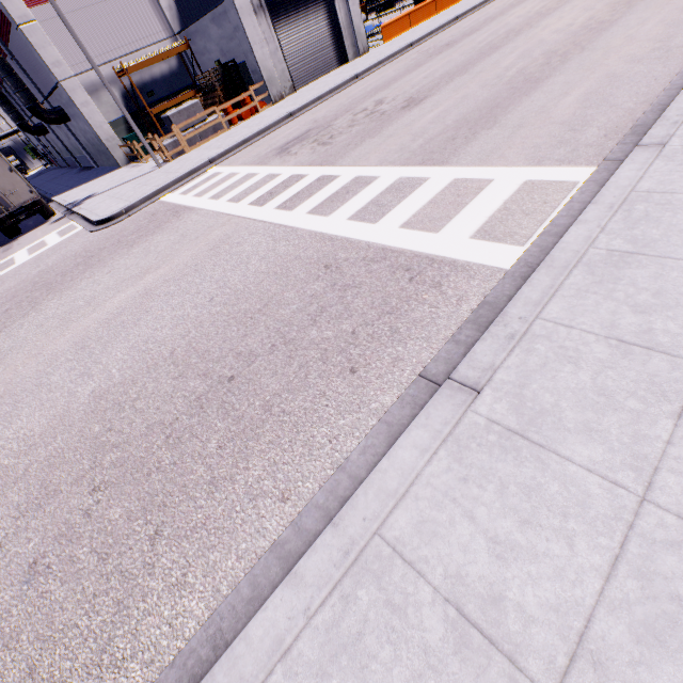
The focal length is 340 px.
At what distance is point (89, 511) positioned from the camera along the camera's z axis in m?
3.97

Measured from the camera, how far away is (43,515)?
4152 millimetres

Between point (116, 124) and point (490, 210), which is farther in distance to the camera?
point (116, 124)

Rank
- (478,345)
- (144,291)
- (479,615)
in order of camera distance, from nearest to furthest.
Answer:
1. (479,615)
2. (478,345)
3. (144,291)

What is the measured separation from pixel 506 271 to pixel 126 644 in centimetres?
555

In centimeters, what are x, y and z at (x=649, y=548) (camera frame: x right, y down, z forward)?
(186, 125, 207)

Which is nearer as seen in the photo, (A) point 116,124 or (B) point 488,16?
(B) point 488,16

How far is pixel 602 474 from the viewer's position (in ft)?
7.89

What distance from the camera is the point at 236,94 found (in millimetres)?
20875

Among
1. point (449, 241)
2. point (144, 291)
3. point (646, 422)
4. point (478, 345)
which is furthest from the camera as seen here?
point (144, 291)

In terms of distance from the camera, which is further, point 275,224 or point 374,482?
point 275,224

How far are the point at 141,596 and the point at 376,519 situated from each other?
2338 millimetres

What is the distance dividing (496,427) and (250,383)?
10.1 feet

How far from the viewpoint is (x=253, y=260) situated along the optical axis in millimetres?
7211

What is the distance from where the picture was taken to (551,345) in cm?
325

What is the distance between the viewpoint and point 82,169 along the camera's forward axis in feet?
104

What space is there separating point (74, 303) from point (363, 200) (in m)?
7.83

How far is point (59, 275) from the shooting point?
36.2ft

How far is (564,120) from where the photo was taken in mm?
7141

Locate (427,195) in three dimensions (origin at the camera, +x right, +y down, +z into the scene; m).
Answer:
(1.70, -2.88, 6.74)

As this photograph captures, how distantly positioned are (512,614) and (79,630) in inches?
144

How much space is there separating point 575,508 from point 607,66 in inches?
440

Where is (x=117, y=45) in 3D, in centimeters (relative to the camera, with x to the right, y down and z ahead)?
(-1380, -1828, 2108)
